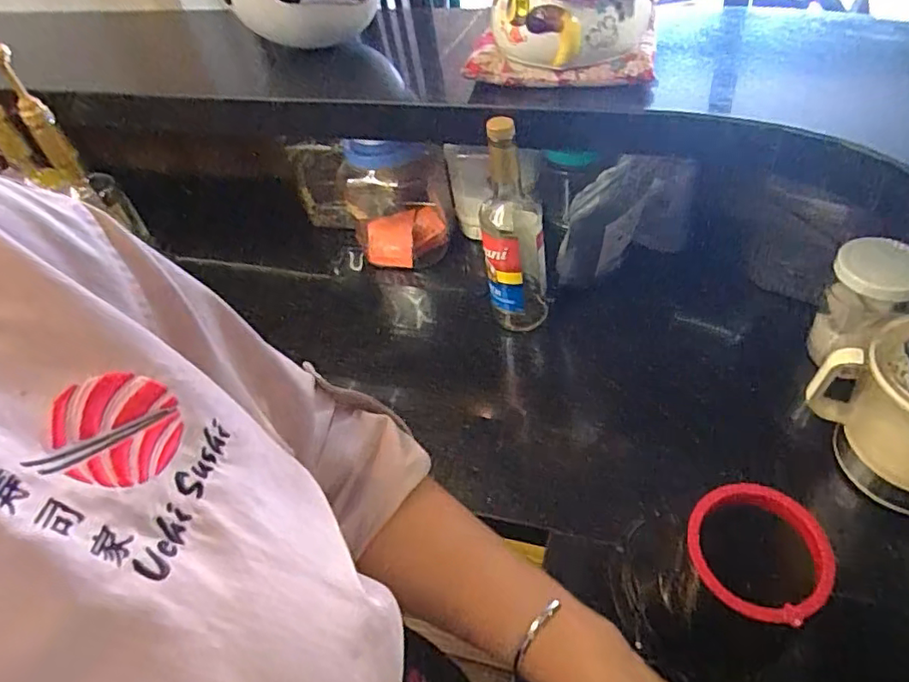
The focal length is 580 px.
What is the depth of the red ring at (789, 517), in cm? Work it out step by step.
Edge pixels: (688, 554), (834, 555)
Real size: about 9.4 cm
Apparent size = sqrt((834 - 688)^2 + (555 - 554)^2) = 146 px
Distance = focal length * real size / apparent size = 580 * 9.4 / 146 = 37.3 cm
